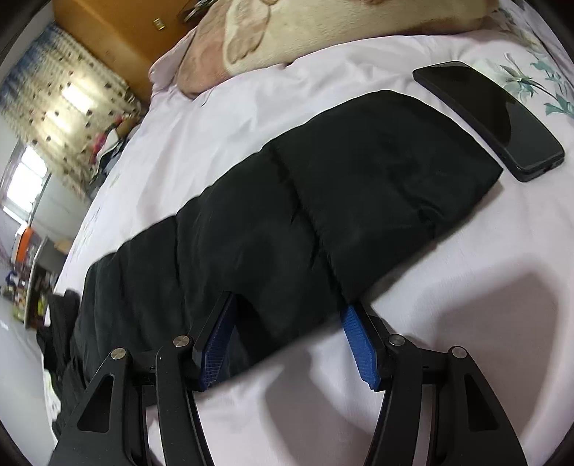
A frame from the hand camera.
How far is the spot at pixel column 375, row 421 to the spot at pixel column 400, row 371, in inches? About 1.6 inches
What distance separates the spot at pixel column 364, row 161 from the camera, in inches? About 4.4 inches
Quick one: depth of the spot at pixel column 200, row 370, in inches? About 2.4 inches
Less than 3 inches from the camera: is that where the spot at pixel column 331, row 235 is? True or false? False
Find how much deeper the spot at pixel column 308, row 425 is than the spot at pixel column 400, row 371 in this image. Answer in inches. About 1.0 inches
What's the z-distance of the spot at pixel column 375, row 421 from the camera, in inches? About 2.6 inches
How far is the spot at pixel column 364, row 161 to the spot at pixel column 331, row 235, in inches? About 1.8 inches
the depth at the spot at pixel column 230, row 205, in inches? About 5.3 inches
